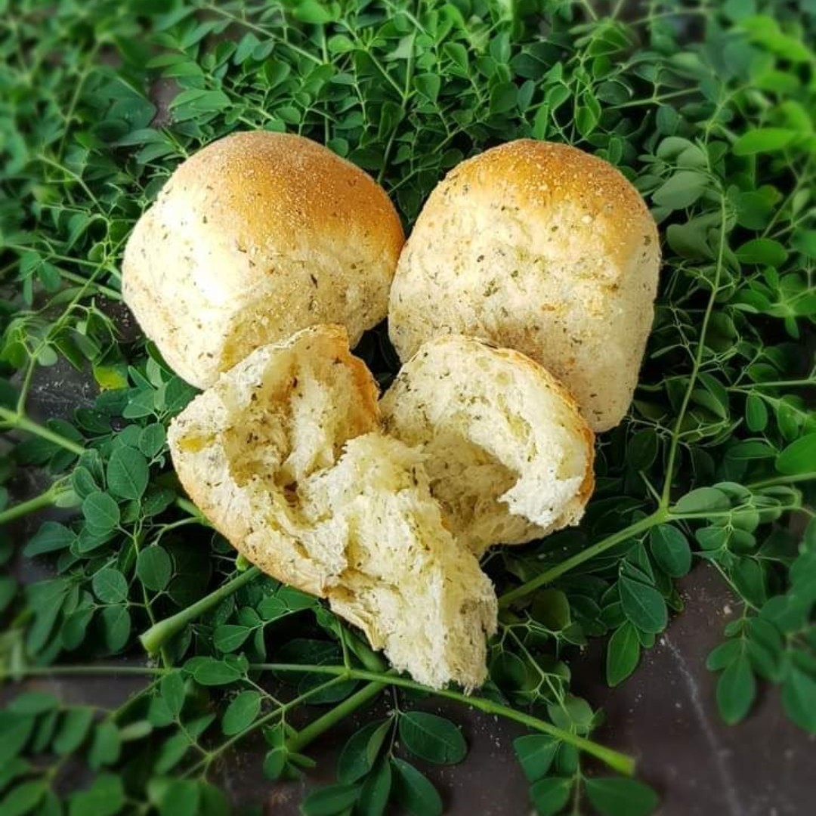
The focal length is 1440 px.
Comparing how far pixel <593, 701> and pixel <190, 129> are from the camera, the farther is pixel <190, 129>.
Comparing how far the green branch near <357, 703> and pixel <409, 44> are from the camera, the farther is pixel <409, 44>.
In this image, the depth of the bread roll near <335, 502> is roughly 35.7 centimetres.
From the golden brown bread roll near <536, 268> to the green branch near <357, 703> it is 12.0 centimetres.
